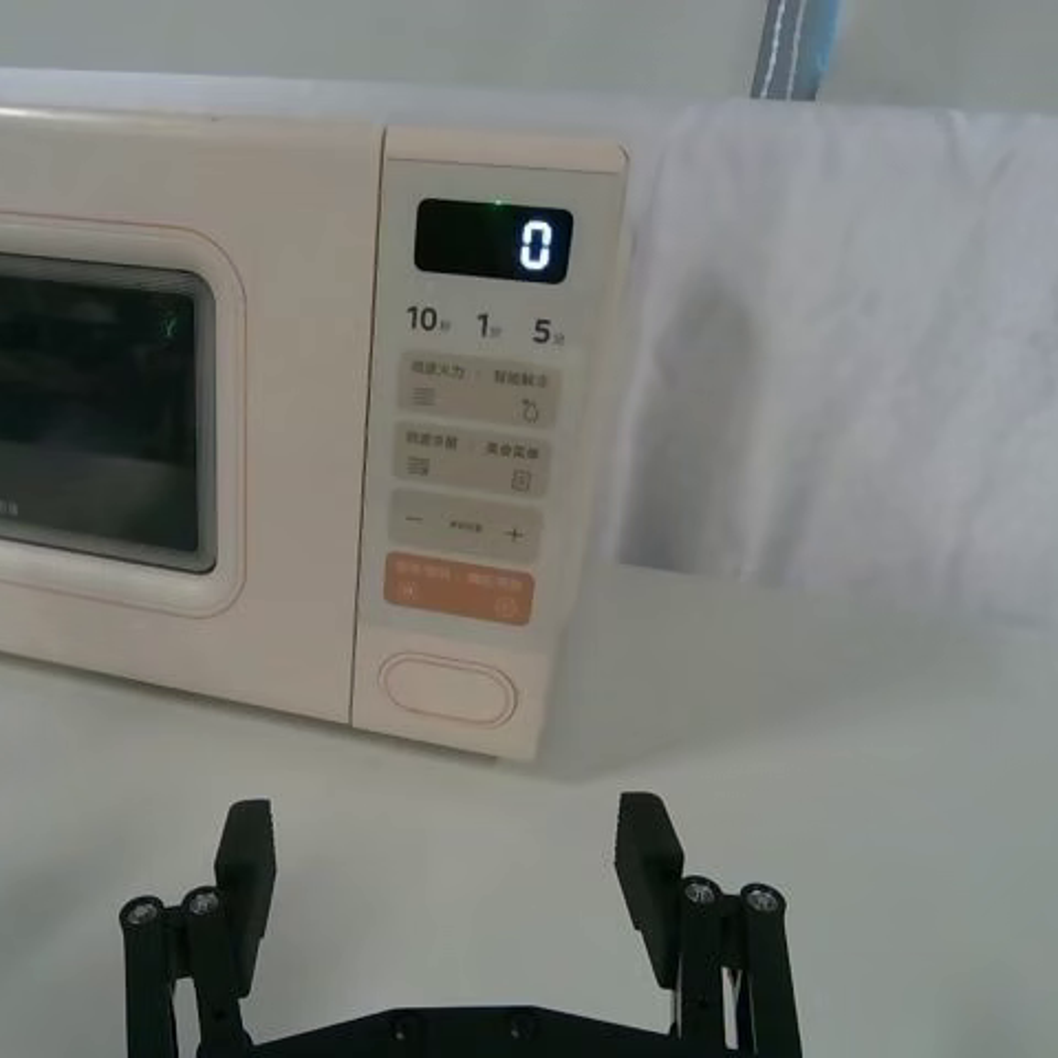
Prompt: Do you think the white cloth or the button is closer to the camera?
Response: The button

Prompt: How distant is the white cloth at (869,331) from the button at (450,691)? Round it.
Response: ~43 cm

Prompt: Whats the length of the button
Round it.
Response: ~6 cm

